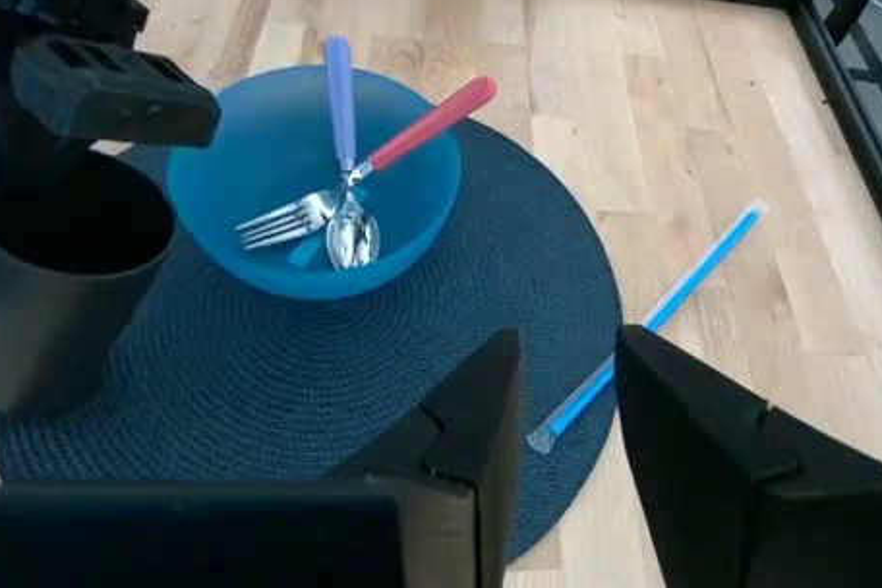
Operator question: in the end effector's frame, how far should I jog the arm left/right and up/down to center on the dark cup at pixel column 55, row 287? 19.5 cm to the left / 5.0 cm down
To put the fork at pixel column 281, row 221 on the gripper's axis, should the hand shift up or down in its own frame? down
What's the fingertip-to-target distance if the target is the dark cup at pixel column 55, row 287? roughly 24.2 cm
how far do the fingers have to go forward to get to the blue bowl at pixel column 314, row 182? roughly 33.6 cm
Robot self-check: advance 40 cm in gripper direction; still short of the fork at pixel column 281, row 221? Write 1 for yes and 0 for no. 0
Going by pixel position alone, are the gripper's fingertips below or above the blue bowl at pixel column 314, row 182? below
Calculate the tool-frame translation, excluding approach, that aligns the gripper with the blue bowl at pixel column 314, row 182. 14.7 cm to the left / 6.0 cm down
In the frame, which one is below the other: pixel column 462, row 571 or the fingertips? pixel column 462, row 571
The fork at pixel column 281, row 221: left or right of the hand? left
